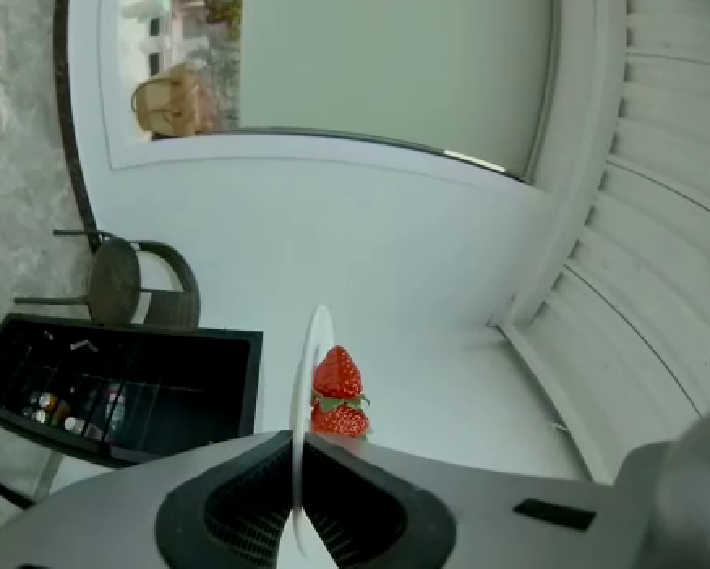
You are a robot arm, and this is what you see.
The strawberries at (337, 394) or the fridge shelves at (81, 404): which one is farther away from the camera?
the fridge shelves
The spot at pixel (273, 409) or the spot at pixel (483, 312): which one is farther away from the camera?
the spot at pixel (483, 312)
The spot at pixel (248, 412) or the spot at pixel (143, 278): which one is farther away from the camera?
the spot at pixel (143, 278)
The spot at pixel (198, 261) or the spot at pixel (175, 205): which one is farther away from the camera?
the spot at pixel (198, 261)
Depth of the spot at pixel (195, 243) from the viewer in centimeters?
102.4 cm
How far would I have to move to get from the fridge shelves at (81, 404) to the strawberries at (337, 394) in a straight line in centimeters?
106.1 cm
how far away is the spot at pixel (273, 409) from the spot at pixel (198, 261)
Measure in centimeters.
83.1 cm
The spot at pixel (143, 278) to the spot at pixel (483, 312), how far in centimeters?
218.2 cm
